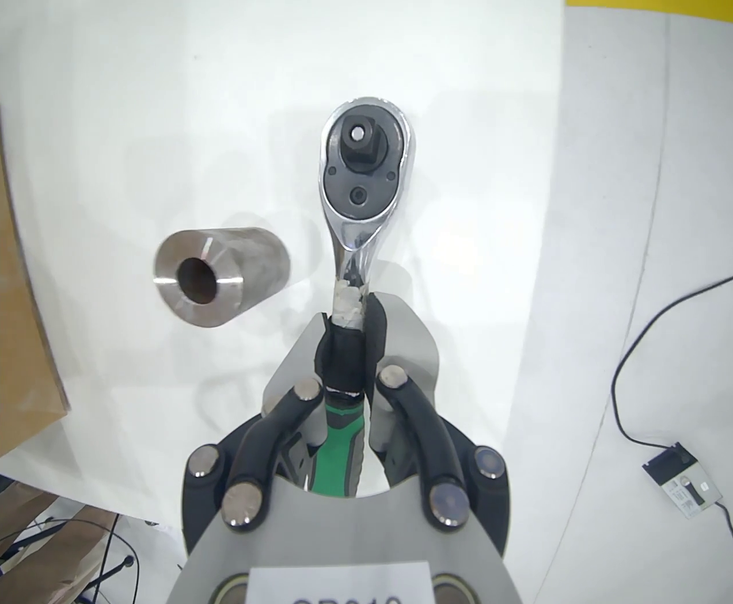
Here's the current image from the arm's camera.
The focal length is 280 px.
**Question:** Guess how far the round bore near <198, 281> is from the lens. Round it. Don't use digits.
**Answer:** eleven centimetres

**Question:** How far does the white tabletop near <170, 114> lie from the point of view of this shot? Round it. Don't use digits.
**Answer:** thirteen centimetres

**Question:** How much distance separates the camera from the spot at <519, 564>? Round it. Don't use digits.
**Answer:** ninety-one centimetres

